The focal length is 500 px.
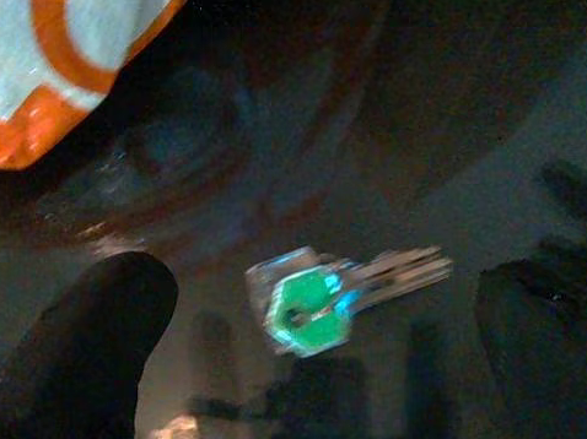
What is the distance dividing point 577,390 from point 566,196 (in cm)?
10.3

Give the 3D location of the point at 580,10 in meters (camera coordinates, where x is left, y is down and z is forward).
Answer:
(-0.097, -0.071, 0.175)

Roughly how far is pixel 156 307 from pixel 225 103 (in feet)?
0.321

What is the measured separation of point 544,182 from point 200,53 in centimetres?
12.2

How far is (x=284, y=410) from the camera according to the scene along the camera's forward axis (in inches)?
5.72

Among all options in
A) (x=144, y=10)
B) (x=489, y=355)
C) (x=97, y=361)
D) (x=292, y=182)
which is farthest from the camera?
(x=292, y=182)

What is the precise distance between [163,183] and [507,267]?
11.2 cm

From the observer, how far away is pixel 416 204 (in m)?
0.159

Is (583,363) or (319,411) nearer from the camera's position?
(583,363)

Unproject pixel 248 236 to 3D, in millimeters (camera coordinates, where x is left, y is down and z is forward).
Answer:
(15, 6, 159)

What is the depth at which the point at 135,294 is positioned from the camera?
0.084m

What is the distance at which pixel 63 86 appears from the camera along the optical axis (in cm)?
13.8

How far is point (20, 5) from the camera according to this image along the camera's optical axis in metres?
0.115

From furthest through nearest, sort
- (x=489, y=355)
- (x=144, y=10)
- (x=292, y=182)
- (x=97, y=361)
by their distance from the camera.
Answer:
1. (x=292, y=182)
2. (x=144, y=10)
3. (x=489, y=355)
4. (x=97, y=361)

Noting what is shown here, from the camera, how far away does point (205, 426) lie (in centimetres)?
14.4

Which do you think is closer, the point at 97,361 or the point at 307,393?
the point at 97,361

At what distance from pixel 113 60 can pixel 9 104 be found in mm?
31

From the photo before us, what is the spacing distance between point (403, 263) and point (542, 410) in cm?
8.0

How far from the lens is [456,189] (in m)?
0.160

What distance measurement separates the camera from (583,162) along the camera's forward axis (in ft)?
0.523

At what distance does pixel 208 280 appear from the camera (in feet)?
0.513

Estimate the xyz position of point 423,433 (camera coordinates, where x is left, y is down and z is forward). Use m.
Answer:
(-0.038, 0.062, 0.142)

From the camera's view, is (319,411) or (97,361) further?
(319,411)
